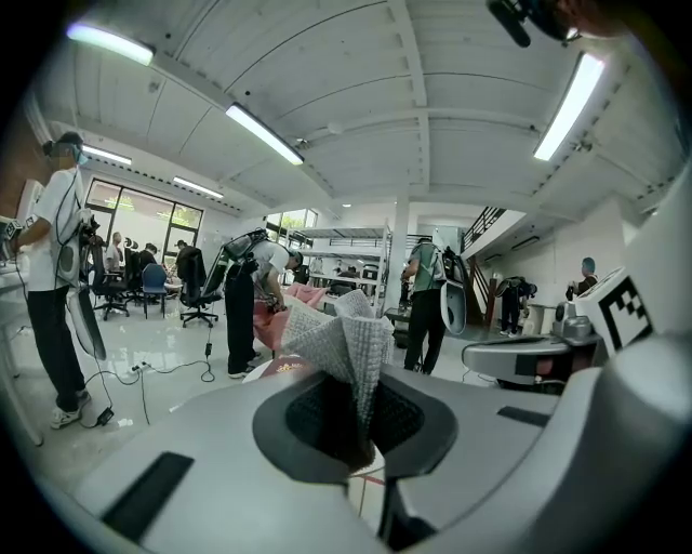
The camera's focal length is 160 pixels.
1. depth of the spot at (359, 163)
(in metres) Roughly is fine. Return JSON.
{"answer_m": 2.3}
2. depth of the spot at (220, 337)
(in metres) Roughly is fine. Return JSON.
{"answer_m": 1.8}
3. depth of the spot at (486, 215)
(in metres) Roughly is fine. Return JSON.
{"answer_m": 4.2}
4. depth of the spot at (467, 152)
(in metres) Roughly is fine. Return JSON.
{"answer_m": 1.6}
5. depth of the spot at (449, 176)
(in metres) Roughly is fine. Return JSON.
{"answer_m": 2.2}
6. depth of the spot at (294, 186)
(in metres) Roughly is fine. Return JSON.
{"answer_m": 3.2}
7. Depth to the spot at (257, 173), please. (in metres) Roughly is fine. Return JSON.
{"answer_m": 2.8}
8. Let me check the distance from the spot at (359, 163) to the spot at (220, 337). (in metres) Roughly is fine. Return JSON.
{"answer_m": 3.3}
